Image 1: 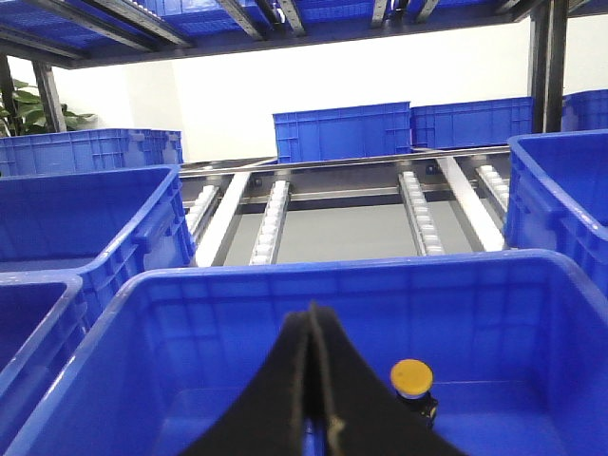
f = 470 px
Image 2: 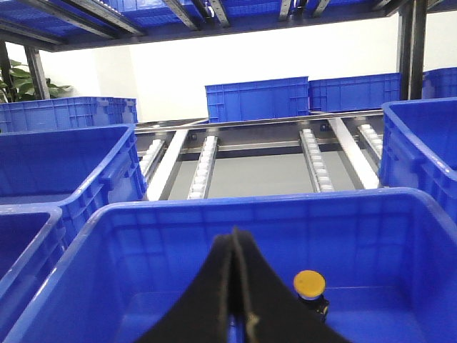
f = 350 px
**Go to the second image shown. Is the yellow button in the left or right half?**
Right

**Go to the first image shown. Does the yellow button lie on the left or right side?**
Right

